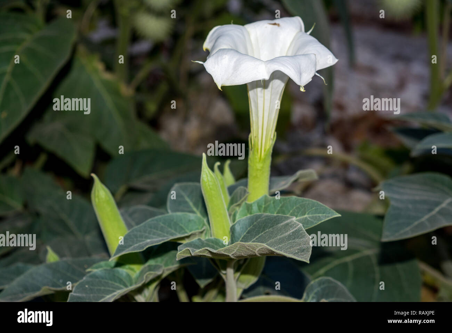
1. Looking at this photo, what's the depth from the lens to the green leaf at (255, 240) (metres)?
From the lens, the green leaf at (255, 240) is about 0.535 m away.
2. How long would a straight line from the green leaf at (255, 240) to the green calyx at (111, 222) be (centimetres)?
From the green leaf at (255, 240) to the green calyx at (111, 222) it is 14.6 cm.
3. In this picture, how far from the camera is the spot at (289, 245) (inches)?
The spot at (289, 245) has a depth from the camera of 20.2 in.
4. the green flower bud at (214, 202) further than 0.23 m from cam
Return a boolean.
true
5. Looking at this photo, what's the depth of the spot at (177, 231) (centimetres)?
The camera sees the spot at (177, 231) at a depth of 57.3 cm.
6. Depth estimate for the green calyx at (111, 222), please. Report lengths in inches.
The camera is separated from the green calyx at (111, 222) by 23.6 in.
